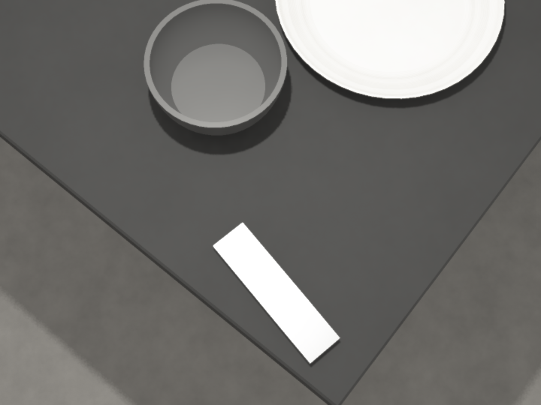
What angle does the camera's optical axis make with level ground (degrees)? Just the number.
73
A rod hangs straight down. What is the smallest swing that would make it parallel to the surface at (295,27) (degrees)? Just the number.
64
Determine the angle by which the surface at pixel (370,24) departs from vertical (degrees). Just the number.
90
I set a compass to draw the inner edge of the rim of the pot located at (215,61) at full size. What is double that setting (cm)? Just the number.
10.7
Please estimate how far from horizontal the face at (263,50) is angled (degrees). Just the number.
70
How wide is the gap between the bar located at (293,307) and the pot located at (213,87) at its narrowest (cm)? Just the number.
7.4
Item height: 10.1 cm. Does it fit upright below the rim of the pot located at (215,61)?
Nope.
